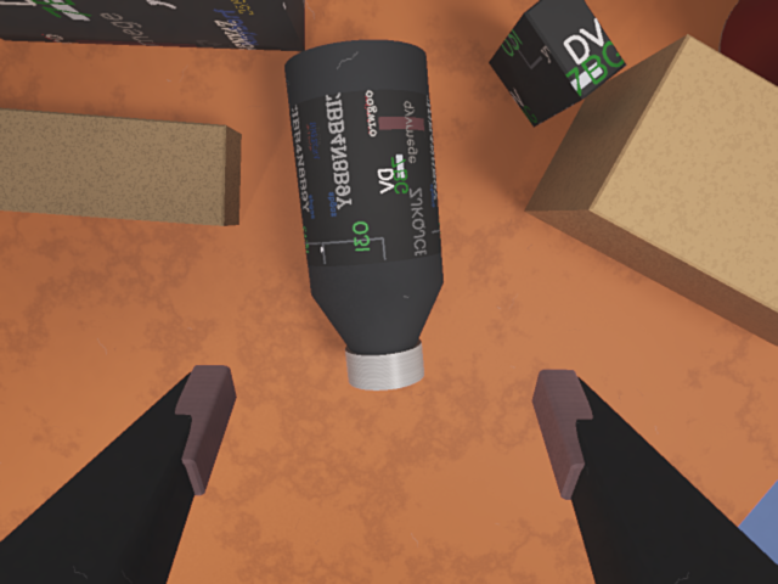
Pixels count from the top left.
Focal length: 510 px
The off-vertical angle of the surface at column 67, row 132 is 90 degrees.
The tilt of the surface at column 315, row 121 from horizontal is 35 degrees.
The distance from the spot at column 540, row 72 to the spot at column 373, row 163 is 66 mm.
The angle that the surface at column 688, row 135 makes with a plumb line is 90 degrees.
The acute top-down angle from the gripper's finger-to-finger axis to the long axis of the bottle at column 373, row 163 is 84 degrees.
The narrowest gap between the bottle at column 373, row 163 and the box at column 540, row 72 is 28 mm.
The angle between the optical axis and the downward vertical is 9 degrees.
